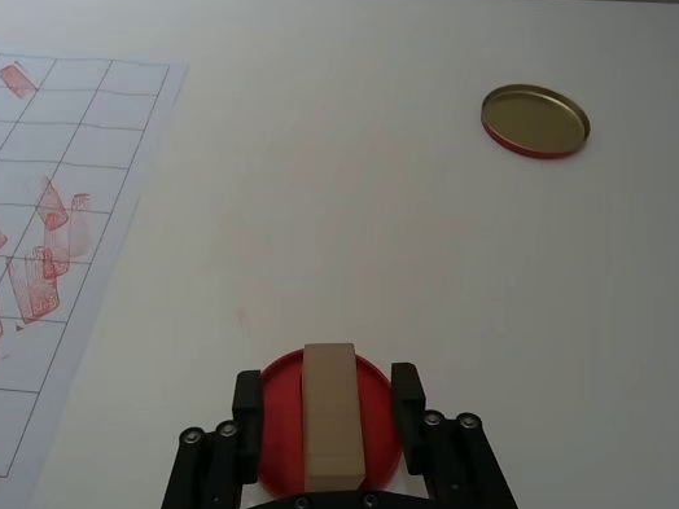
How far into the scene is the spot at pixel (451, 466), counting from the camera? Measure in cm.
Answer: 13.3cm
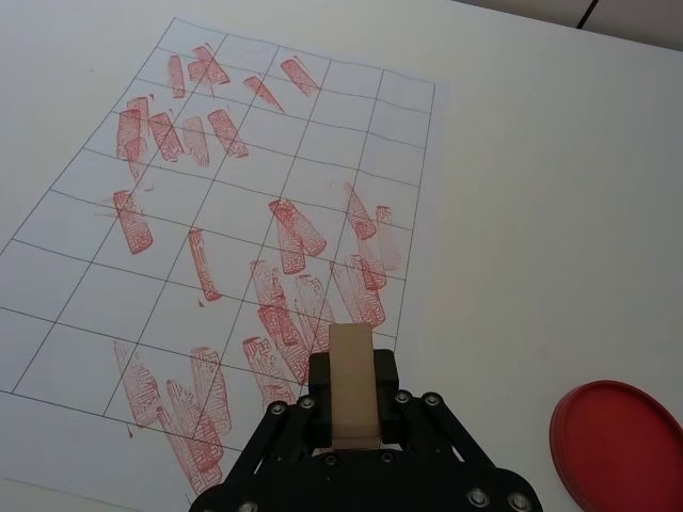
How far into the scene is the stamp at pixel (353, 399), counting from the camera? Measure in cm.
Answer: 15.5cm
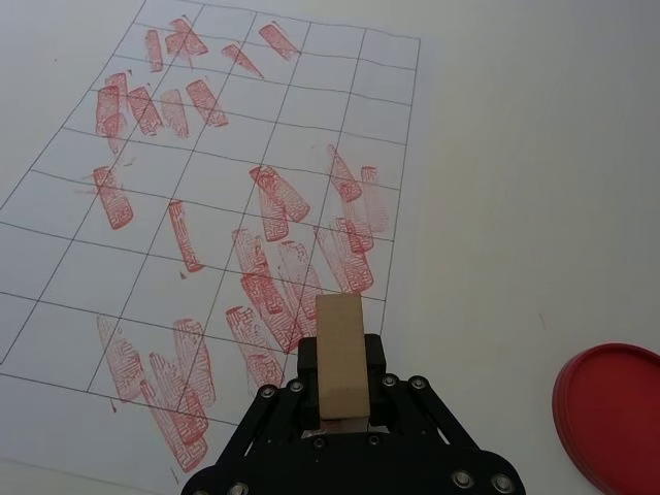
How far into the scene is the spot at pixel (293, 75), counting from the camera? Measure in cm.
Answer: 23.5cm
